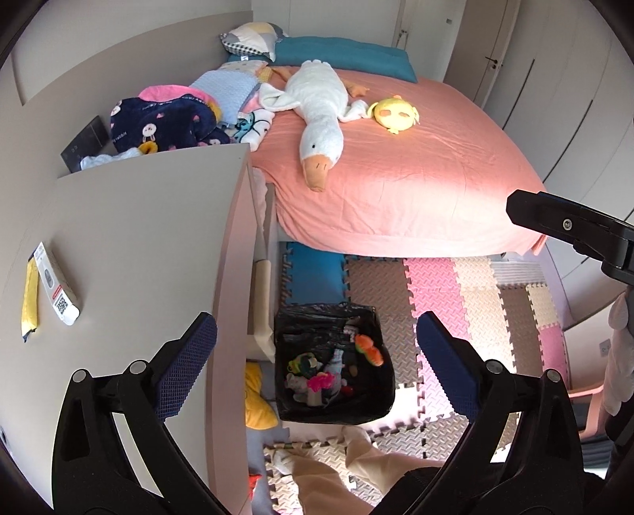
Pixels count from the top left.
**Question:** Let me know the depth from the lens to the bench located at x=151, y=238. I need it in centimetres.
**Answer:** Approximately 22.8 cm.

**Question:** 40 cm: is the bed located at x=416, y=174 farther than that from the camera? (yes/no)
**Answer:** yes

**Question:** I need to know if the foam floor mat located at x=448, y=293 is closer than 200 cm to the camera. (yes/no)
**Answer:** yes

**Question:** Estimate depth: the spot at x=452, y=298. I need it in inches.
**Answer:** Approximately 40.6 in.

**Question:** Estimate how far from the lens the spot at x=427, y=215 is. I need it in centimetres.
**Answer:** Somewhere near 86.5 cm.

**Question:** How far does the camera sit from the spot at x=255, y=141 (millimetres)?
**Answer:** About 723 mm from the camera.

